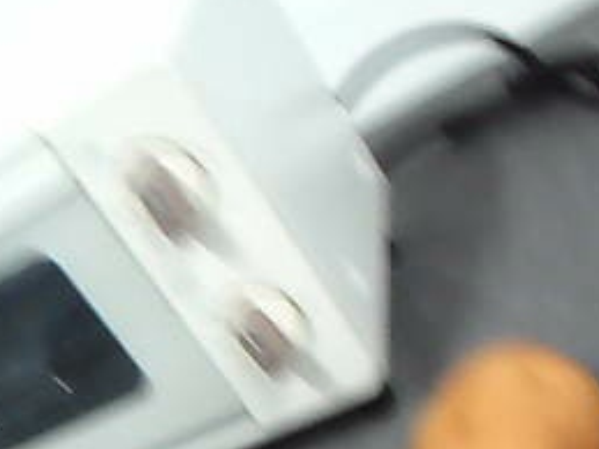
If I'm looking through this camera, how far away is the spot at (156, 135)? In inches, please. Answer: 16.4 inches
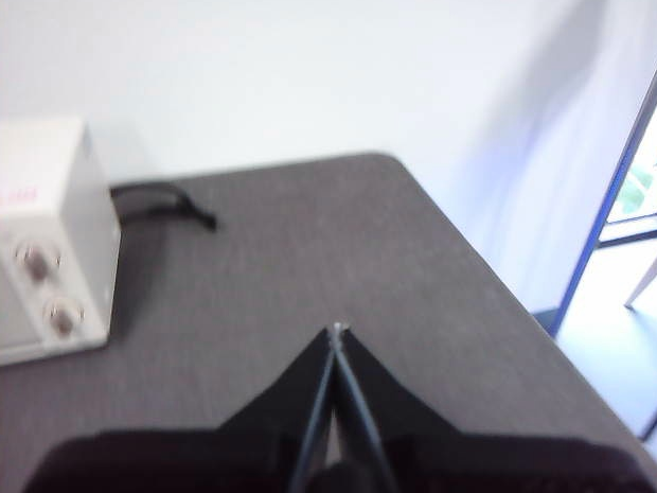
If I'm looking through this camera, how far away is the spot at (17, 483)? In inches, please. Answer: 17.4 inches
